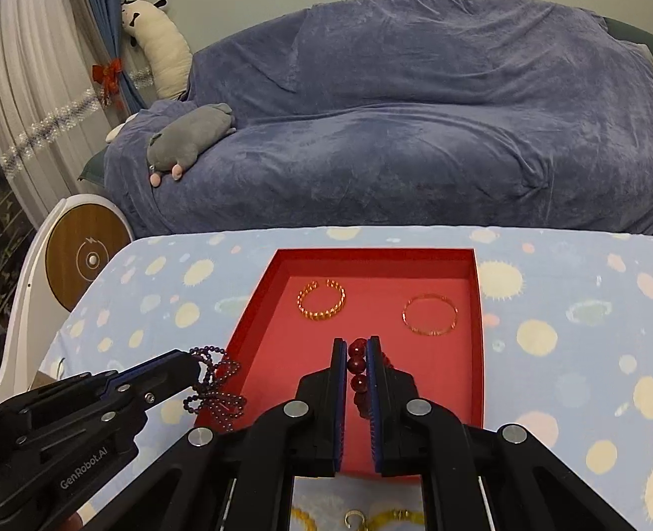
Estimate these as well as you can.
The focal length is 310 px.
Depth to the spot at (329,58), please. Use cm. Reply in plain English. Answer: Looks like 105.2cm.
So how far away from us is the spot at (454,290) in this picture, in cm? Reply in plain English. Answer: Roughly 33.6cm from the viewpoint.
Not the pixel distance, the real one: how far is the spot at (454,290) from the spot at (135,307), in cm? Reply in plain English. Answer: Somewhere around 50.9cm.
quick q: the spot at (328,333) under 78cm from the cam? True or false? Answer: true
Estimate the true distance between the spot at (117,182) and the spot at (328,333). Use cm. Reply in plain English. Answer: My estimate is 124.5cm.
What's the straight distance from the spot at (279,200) over to the spot at (472,140), in cm? Reply in plain English. Answer: It's about 59.3cm.
